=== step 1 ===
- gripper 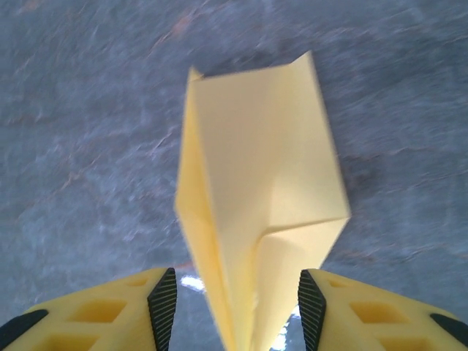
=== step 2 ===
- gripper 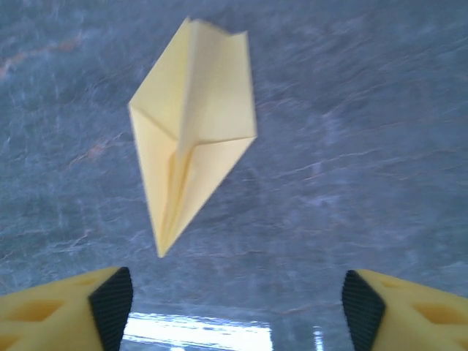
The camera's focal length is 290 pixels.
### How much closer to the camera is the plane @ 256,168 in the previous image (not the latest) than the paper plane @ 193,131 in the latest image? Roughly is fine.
85 mm

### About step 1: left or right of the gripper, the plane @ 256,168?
right

